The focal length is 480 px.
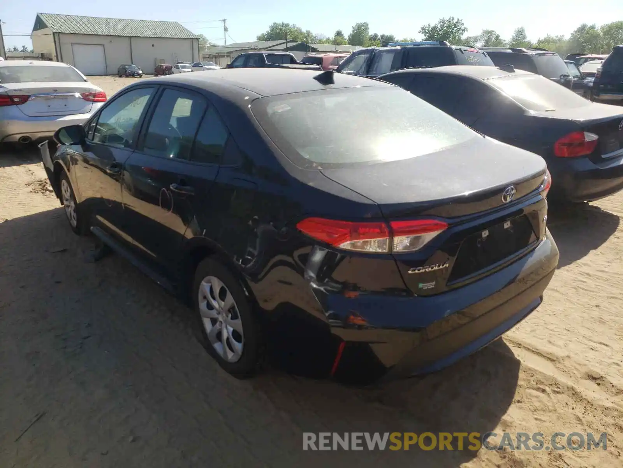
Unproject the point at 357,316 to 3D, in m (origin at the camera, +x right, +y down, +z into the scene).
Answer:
(0.20, 0.35, 2.06)

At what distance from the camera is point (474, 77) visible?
5406 mm

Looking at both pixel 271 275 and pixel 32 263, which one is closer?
pixel 271 275

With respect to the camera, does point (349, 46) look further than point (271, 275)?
Yes

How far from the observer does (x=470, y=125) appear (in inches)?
205

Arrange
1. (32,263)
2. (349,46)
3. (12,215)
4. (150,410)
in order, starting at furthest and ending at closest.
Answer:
(349,46), (12,215), (32,263), (150,410)

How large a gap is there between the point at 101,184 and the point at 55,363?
1.52 metres

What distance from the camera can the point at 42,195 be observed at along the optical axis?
631 cm

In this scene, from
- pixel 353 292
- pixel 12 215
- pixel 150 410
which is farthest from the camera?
pixel 12 215

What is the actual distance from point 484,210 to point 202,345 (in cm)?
190

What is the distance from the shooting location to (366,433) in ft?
8.07

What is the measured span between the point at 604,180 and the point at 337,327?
3858mm

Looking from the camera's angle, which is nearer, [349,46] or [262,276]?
[262,276]

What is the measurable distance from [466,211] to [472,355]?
4.02 ft

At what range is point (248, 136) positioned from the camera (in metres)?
2.54

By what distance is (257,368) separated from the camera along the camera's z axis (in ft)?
8.59

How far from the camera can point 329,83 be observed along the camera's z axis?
10.3 feet

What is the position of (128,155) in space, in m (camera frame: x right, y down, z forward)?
(-1.31, -0.56, 3.46)

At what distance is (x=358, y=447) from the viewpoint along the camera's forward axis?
2.38 m

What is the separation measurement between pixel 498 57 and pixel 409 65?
119 inches

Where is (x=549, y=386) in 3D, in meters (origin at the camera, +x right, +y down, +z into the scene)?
(1.35, 0.86, 2.73)

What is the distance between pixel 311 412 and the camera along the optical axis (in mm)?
2602

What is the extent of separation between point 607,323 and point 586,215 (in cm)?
242
